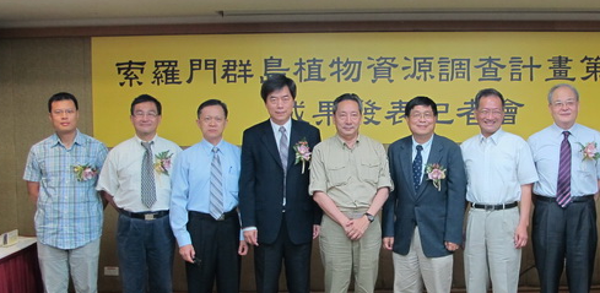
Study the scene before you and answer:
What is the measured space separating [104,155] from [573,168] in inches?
116

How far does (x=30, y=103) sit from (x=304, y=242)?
2600mm

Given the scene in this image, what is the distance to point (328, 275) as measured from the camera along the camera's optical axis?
3070mm

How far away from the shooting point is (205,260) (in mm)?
3133

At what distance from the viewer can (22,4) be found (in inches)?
140

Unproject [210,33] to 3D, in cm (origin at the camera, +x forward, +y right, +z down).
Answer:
(404, -69, -88)

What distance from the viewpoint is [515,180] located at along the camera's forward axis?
9.88ft

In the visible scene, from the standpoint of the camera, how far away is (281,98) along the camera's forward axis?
303 cm

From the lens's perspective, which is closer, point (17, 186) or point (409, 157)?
point (409, 157)

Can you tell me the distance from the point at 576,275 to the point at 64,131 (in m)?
3.28

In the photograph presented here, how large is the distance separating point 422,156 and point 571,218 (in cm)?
97

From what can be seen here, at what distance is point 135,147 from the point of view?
129 inches

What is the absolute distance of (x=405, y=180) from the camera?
3.02 m

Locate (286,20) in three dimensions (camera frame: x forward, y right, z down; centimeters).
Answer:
(397, -10, -97)

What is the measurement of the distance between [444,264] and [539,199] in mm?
750

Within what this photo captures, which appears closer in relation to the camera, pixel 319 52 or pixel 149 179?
pixel 149 179

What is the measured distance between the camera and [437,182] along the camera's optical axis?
2.97 m

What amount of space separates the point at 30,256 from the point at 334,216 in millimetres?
2125

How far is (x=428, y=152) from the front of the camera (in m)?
3.03

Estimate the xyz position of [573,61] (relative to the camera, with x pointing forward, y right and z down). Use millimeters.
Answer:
(3888, 2108, -652)

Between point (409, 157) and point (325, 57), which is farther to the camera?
point (325, 57)
